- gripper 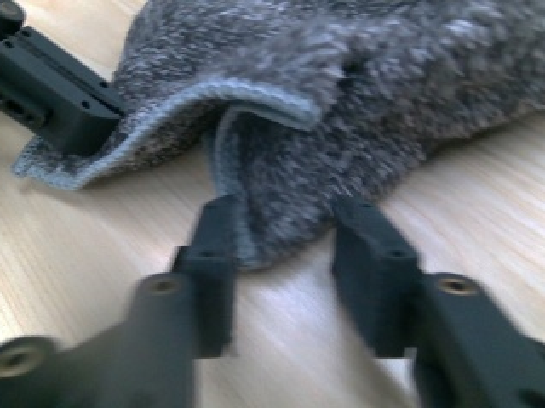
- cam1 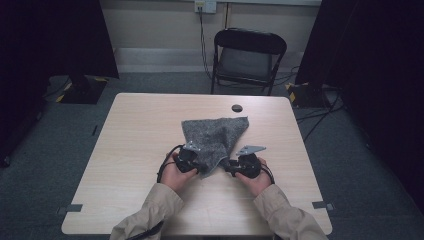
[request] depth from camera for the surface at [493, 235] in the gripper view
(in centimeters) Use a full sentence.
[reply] The surface at [493, 235] in the gripper view is at a depth of 11.3 cm.
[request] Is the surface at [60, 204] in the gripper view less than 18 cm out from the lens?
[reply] Yes
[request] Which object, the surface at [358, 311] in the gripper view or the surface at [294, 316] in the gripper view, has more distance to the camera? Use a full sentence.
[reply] Out of the surface at [358, 311] in the gripper view and the surface at [294, 316] in the gripper view, the one further from the camera is the surface at [294, 316] in the gripper view.
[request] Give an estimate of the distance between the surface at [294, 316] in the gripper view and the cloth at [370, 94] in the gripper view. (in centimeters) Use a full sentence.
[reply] The surface at [294, 316] in the gripper view and the cloth at [370, 94] in the gripper view sit about 6.3 cm from each other.
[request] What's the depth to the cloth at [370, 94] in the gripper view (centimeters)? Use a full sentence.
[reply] From where the picture was taken, the cloth at [370, 94] in the gripper view is about 9.3 cm away.
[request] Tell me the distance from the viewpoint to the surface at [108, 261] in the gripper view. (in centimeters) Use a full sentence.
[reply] In camera coordinates, the surface at [108, 261] in the gripper view has a depth of 11.8 cm.
